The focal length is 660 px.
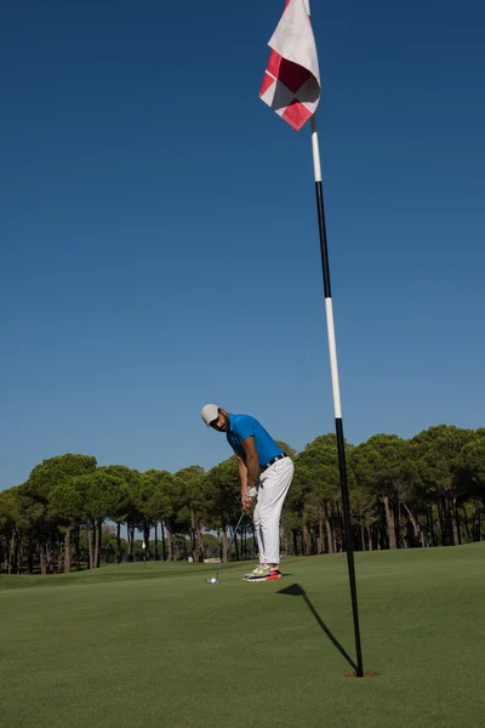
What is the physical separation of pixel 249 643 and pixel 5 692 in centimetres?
201

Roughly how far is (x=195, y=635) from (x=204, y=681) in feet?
5.34

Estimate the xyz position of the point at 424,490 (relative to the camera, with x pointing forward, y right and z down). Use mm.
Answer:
(62750, 17435, 12106)

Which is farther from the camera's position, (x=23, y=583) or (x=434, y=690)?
(x=23, y=583)

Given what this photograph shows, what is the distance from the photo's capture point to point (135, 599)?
8766mm

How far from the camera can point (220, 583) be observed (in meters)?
10.7

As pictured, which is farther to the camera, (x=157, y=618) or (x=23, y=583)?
(x=23, y=583)

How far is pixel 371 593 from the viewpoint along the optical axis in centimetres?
754

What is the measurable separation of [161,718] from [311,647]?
192 cm

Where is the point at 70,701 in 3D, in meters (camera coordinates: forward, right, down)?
(4.18, -1.09, 2.15)

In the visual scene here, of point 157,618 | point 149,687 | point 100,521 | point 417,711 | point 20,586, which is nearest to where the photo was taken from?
point 417,711

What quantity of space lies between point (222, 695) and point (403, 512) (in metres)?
74.4

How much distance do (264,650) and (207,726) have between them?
71.3 inches

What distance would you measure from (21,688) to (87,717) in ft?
3.31

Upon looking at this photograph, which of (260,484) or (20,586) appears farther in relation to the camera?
(20,586)

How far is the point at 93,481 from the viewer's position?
6712 centimetres

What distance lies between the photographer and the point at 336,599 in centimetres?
732

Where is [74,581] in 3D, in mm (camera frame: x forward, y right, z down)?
(28828, -7371, 9553)

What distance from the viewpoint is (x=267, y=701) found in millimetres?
3949

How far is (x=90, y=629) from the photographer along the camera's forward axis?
22.4ft

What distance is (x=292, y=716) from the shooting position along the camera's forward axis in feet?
12.0

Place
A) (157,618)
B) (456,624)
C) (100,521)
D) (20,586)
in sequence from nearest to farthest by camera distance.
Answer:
(456,624) < (157,618) < (20,586) < (100,521)

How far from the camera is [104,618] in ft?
24.4
